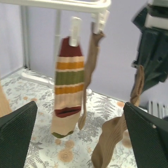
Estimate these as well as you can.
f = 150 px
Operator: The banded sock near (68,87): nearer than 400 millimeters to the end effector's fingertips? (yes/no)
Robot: Yes.
